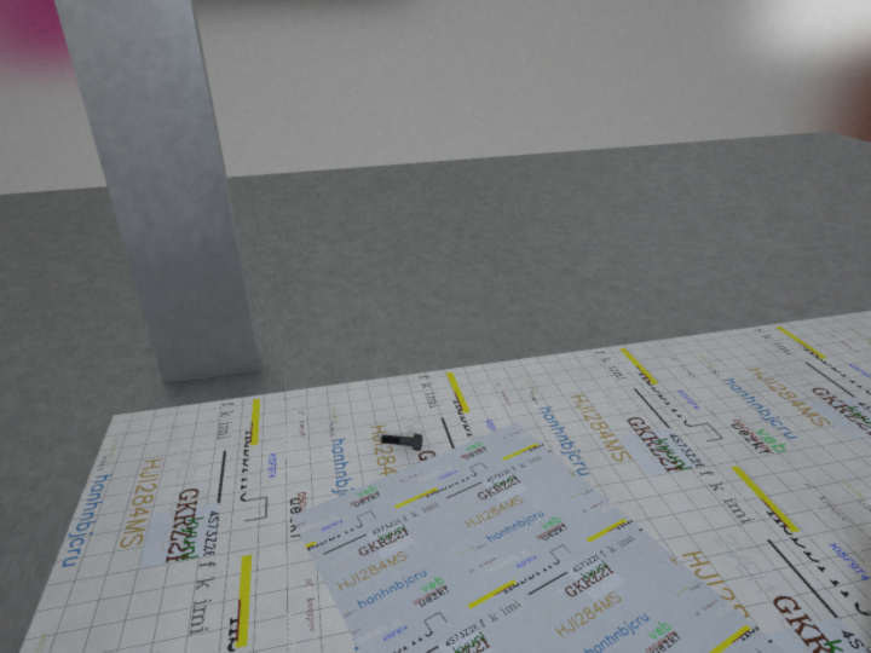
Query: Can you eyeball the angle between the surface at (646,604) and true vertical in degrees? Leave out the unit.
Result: 90
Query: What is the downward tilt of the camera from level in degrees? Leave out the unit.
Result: 29
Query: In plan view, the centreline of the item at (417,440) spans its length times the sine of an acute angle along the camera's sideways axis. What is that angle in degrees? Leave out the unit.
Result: 79
